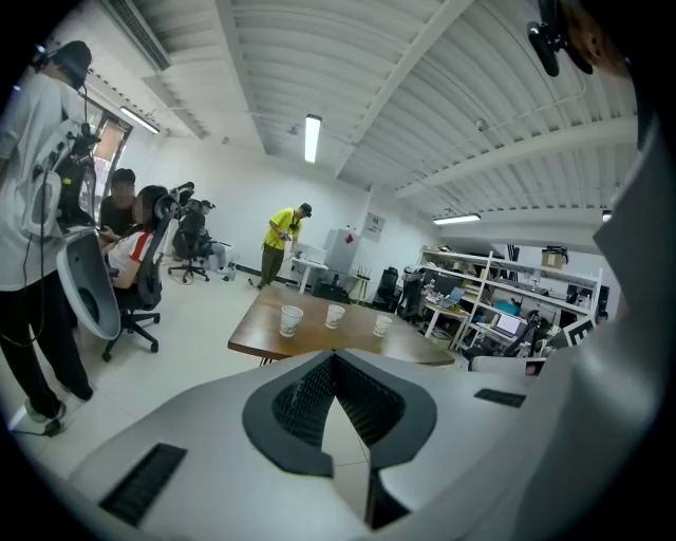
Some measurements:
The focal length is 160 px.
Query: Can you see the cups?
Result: Yep
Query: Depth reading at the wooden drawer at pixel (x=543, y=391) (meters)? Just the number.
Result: Not in the image
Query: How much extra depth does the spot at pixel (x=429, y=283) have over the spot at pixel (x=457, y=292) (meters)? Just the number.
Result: 1.0
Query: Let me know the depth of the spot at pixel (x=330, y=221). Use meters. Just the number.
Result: 3.5
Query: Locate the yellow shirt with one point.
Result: (x=278, y=243)
